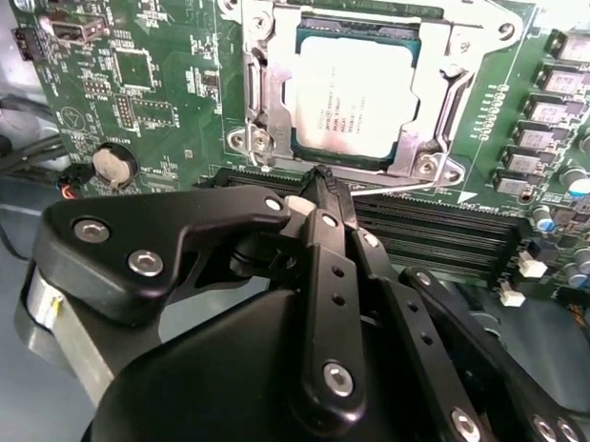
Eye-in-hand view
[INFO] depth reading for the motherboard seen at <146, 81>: 16.4cm
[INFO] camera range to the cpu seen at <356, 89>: 13.8cm
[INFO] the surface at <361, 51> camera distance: 13.0cm
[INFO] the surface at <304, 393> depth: 6.2cm
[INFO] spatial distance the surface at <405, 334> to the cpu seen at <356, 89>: 9.1cm
